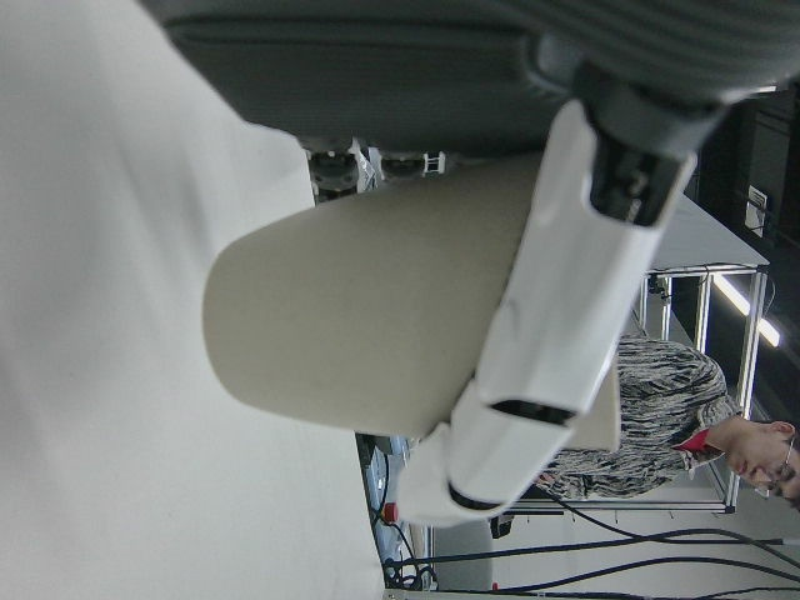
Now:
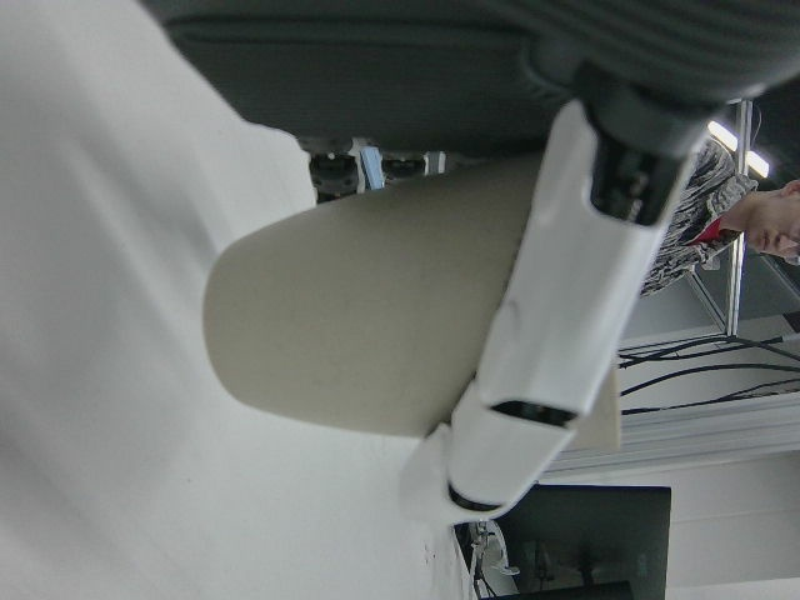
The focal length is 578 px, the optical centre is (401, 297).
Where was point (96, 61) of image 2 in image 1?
[95, 184]
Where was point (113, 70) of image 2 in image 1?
[111, 193]
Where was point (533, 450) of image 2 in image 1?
moved
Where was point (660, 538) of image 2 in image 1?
out of view
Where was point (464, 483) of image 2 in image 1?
moved
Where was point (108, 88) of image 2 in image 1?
[100, 210]
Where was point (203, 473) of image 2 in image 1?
out of view
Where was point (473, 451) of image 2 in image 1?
moved
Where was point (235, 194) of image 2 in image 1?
hidden
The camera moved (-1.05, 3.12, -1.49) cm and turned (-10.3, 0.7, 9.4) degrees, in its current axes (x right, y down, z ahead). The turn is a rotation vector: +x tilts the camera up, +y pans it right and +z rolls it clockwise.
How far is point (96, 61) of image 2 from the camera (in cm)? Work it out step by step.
Same point in image 1: (95, 184)
Lens distortion: small
Without the rotation = (95, 184) rotated by (10.3, -0.7, -9.4) degrees = (48, 127)
Shift in y = 127 - 61 = 66 px
Pixels from centre = 127 - 297 = -170 px
Depth = (focal length × move down - pixels from centre × move ahead) / shift = (578 × 3.12 - (-170) × (-1.49)) / 66 = (1803.36 - 253.3) / 66 = 1550.06 / 66 = 23.5 cm
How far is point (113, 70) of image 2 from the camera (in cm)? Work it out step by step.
Same point in image 1: (111, 193)
Lens distortion: small
Without the rotation = (111, 193) rotated by (10.3, -0.7, -9.4) degrees = (67, 133)
Shift in y = 133 - 70 = 63 px
Pixels from centre = 133 - 297 = -164 px
Depth = (focal length × move down - pixels from centre × move ahead) / shift = (578 × 3.12 - (-164) × (-1.49)) / 63 = (1803.36 - 244.36) / 63 = 1559 / 63 = 24.7 cm
